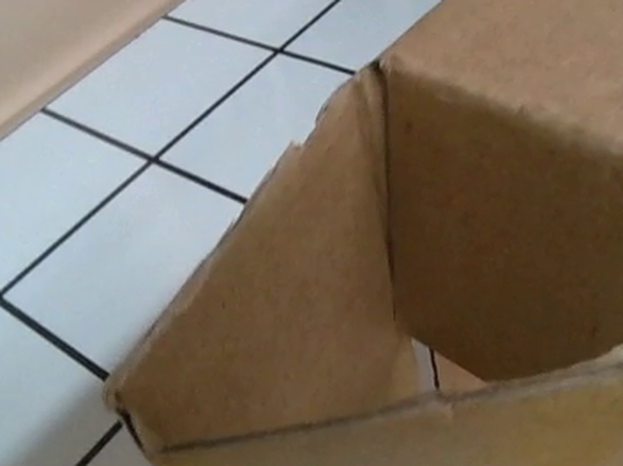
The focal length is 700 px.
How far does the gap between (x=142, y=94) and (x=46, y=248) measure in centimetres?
11.4

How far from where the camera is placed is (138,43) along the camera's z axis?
1.454 ft

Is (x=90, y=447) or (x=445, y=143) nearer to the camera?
(x=445, y=143)

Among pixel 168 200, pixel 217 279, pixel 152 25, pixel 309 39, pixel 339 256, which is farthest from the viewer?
pixel 152 25

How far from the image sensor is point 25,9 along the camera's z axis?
1.405 ft

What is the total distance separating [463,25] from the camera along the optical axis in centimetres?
10.4

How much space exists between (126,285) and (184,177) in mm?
67

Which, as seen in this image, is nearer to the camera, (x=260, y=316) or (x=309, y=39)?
(x=260, y=316)

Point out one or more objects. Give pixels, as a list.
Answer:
- upright wall (551, 209)

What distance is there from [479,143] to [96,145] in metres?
0.32

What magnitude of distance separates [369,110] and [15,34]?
1.251 feet

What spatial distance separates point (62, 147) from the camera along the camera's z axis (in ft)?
1.26

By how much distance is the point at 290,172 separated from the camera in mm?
99

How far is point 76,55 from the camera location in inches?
17.80

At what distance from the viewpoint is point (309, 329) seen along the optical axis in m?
0.11

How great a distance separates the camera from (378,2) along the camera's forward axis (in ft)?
1.37

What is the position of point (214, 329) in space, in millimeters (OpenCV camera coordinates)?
(-13, 13, 94)

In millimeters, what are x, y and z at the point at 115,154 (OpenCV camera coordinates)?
(-100, -40, 370)
